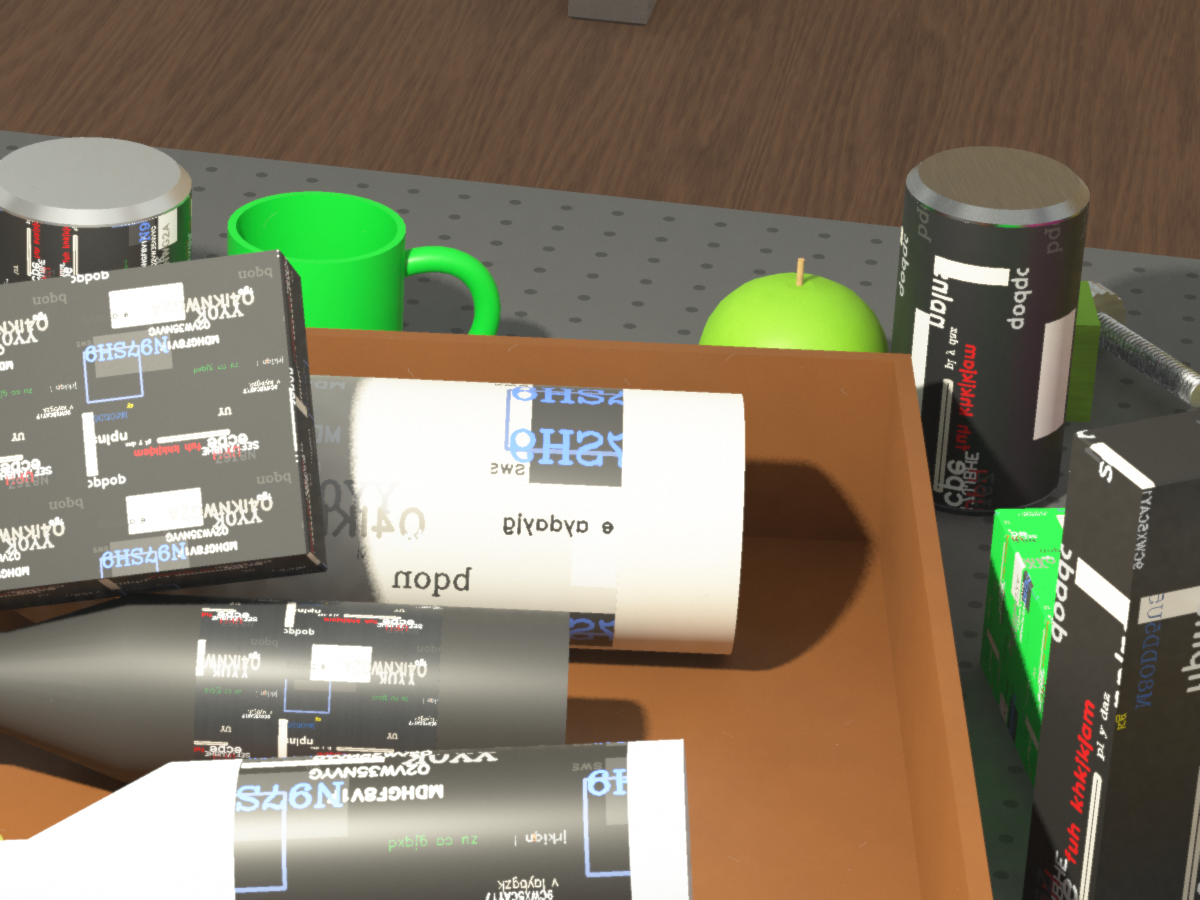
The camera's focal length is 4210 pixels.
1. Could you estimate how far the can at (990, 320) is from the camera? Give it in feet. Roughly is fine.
5
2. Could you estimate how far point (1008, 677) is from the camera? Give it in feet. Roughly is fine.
5
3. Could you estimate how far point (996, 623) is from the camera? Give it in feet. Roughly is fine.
5
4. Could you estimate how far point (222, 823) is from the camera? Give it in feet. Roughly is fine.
4
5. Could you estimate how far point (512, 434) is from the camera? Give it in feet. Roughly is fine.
5
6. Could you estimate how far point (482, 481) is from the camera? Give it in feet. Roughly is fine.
5
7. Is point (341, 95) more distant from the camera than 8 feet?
Yes.
